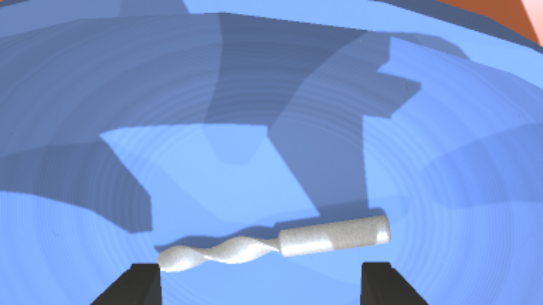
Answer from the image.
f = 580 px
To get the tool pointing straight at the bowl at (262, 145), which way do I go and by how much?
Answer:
0 mm to the right; 35 mm up.
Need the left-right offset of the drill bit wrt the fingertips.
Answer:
6 mm to the right.
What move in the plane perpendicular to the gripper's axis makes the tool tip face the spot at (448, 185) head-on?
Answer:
47 mm to the right; 26 mm up.
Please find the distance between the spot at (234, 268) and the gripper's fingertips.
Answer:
29 mm.
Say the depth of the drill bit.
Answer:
156 mm.
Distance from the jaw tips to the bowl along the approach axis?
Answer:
11 mm.
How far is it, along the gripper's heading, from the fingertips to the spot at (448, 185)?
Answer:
7 mm.
